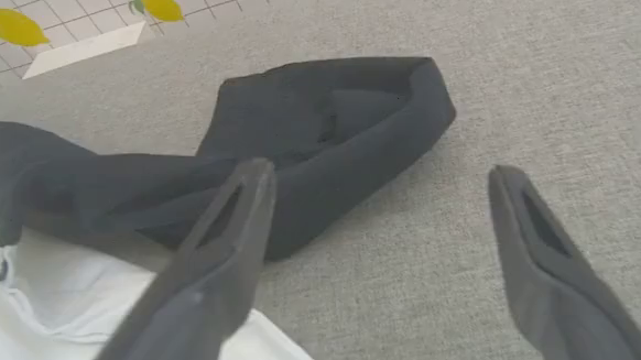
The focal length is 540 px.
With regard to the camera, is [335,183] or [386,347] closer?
[386,347]

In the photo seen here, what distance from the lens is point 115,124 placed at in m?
0.304

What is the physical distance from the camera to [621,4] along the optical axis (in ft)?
0.760

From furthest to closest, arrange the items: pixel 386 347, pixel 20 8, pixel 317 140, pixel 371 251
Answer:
pixel 20 8 > pixel 317 140 > pixel 371 251 > pixel 386 347

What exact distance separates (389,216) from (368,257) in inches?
0.67

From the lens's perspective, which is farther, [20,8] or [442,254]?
[20,8]

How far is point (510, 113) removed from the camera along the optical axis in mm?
209

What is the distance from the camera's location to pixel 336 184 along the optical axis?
194 millimetres

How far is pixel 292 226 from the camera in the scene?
0.198 metres

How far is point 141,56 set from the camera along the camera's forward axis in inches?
14.39

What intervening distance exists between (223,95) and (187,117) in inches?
1.00

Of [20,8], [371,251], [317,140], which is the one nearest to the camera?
[371,251]

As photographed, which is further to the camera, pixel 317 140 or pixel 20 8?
pixel 20 8

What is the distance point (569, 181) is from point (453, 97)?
0.064 metres

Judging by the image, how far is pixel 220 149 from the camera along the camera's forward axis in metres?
0.248

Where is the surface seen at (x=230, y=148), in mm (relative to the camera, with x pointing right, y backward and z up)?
(-40, -247, 15)

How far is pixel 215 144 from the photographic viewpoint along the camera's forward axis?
0.252m

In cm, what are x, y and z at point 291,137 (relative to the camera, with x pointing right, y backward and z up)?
(-1.2, -23.9, 1.9)

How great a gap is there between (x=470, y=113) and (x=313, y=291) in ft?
0.310

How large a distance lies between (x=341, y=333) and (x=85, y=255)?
113 millimetres

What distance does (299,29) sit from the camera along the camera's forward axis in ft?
1.041

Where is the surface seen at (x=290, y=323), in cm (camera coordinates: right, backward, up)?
(-0.9, -18.4, -4.7)

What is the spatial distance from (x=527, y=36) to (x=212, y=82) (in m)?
0.170
